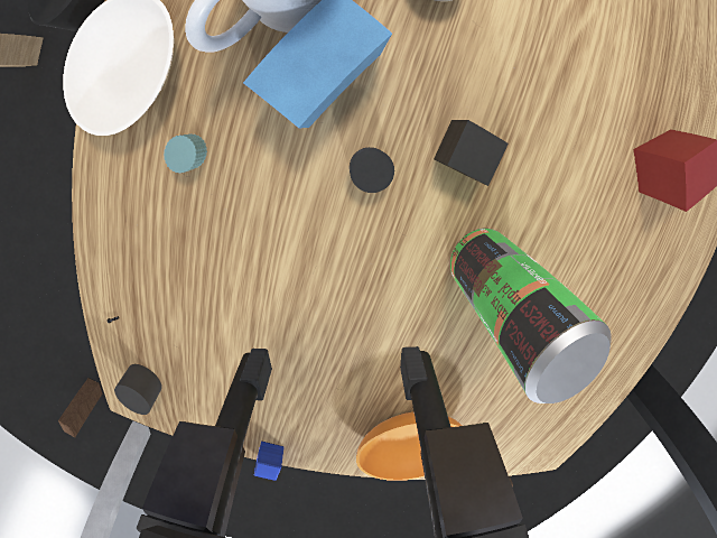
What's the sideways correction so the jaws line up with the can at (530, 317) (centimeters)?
right by 9.3 centimeters
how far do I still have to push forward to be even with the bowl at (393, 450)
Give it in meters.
around 0.111 meters
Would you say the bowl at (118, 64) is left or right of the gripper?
left
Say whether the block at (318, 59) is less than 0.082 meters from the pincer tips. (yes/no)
no
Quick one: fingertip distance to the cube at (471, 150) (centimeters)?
around 14.3 centimeters
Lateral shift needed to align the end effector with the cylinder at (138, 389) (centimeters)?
left by 21.5 centimeters
